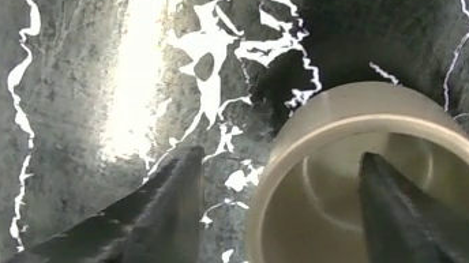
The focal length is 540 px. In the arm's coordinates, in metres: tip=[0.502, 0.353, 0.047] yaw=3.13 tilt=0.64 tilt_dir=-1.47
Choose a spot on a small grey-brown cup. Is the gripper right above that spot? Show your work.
Small grey-brown cup: pixel (303, 230)
Spot straight below the gripper: (279, 163)
Offset right in the picture ≈ 0.006 m
Offset up in the picture ≈ -0.027 m
Picture right, in the arm's axes = (cos(yaw), sin(yaw)) = (cos(3.13), sin(3.13)) = (-1.000, 0.012)
Picture up, in the arm's axes = (-sin(yaw), cos(yaw)) = (-0.012, -1.000)
Move = offset right × picture right + offset up × picture up = 0.006 × (-1.000, 0.012) + (-0.027) × (-0.012, -1.000) = (-0.006, 0.027) m
Target = tip + move = (0.502, 0.353) + (-0.006, 0.027) = (0.496, 0.380) m
Distance to move = √((-0.006)² + 0.027²) = 0.028 m
Lined up (within 0.02 m)? 0.028 ≥ 0.02, so no
